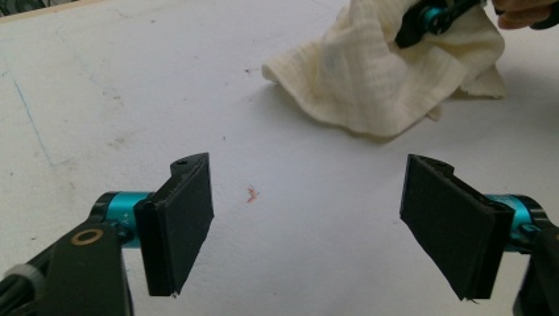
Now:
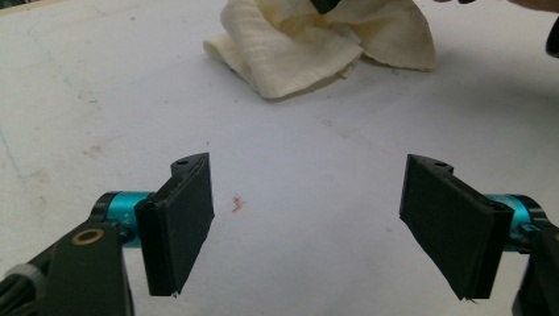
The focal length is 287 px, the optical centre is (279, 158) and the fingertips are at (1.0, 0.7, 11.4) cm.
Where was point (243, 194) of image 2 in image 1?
[257, 185]
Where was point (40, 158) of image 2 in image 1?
[69, 148]
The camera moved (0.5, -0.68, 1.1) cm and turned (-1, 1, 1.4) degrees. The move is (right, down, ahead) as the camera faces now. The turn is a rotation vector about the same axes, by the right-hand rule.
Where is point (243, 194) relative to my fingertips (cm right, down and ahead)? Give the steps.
In image 1: (257, 185)
Lens distortion: small
Corrected for the turn = (257, 185) rotated by (1, -1, -1.4) degrees = (253, 181)
Parallax in y = 181 - 194 = -13 px
Pixels from centre = 181 - 158 = 23 px
Depth = (focal length * move down - pixels from centre * move ahead) / parallax = (287 * (-0.68) - 23 * 1.1) / (-13) = (-195.16 - 25.3) / (-13) = -220.46 / (-13) = 17.0 cm
Right of the camera = (x - centre x) * depth / focal length = (243 - 279) * 17.0 / 287 = -2.1 cm
Down from the camera = (y - centre y) * depth / focal length = (194 - 158) * 17.0 / 287 = 2.1 cm
From the fingertips = (right, down, depth) - fingertips = (-2.1, 2.1, 17.0) - (1.0, 0.7, 11.4) = (-3.1, 1.4, 5.6) cm
Between the fingers? no
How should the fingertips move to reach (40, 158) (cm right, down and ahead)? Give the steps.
In image 1: (69, 148)
Lens distortion: small
Corrected for the turn = (69, 148) rotated by (1, -1, -1.4) degrees = (61, 148)
Parallax in x = 61 - 40 = 21 px
Pixels from centre = 61 - 279 = -218 px
Depth = (focal length * move right - pixels from centre * move ahead) / parallax = (287 * 0.5 - (-218) * 1.1) / 21 = (143.5 - (-239.8)) / 21 = 383.3 / 21 = 18.3 cm
Right of the camera ~ -15.5 cm
Down from the camera ~ 0.0 cm
From the fingertips = (right, down, depth) - fingertips = (-15.5, 0.0, 18.3) - (1.0, 0.7, 11.4) = (-16.5, -0.7, 6.9) cm
Between the fingers? no
